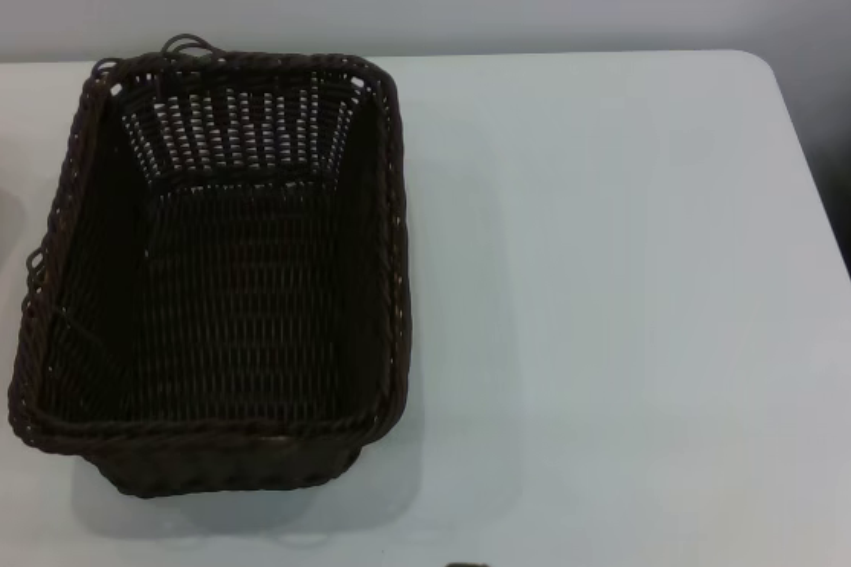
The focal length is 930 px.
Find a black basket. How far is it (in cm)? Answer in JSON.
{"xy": [222, 277], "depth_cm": 61.1}
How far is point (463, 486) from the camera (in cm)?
52.8
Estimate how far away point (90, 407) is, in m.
0.509
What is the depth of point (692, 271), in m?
0.615
